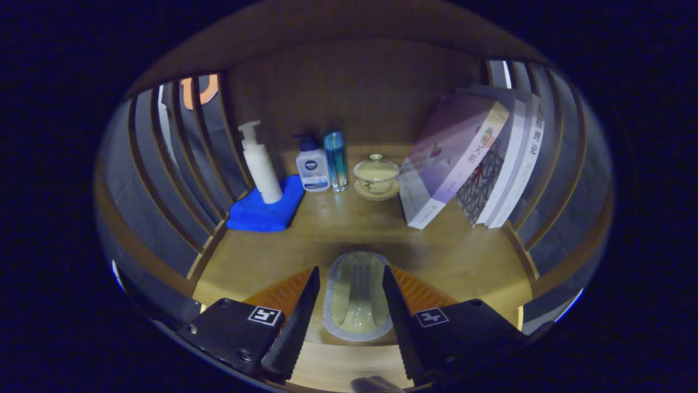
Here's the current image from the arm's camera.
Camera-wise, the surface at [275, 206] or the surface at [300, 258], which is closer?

surface at [300, 258]

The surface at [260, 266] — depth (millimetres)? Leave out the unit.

208

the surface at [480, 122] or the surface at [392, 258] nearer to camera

surface at [480, 122]

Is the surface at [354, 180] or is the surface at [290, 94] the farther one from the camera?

surface at [354, 180]

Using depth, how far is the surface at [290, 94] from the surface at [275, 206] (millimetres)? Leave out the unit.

239

